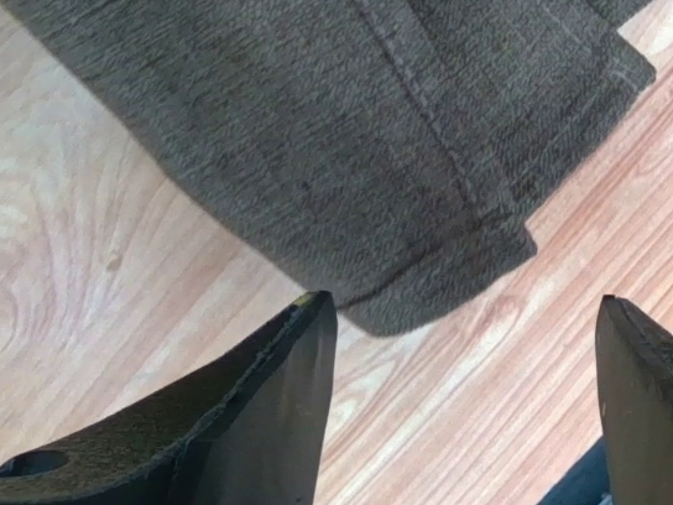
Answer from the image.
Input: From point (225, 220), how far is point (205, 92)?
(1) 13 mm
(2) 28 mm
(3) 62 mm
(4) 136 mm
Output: 2
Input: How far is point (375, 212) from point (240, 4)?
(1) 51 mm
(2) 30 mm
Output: 1
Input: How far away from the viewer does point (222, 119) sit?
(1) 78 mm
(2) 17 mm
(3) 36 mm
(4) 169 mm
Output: 4
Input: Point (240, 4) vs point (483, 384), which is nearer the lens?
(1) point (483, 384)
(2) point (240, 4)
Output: 2
